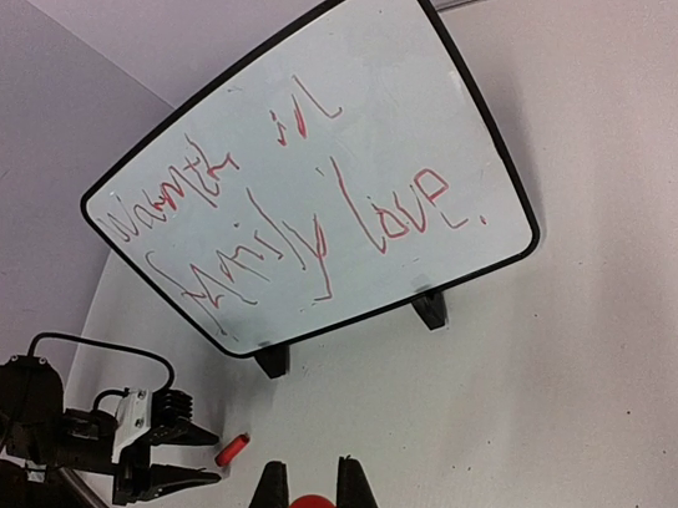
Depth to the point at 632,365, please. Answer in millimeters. Depth: 226 mm.
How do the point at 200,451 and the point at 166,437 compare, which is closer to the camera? The point at 166,437 is nearer.
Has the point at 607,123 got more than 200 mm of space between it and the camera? Yes.
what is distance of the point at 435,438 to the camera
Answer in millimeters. I'd say 283 mm.
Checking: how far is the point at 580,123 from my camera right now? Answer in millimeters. Looks like 314 mm.
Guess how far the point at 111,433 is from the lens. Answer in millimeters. 309 mm from the camera.
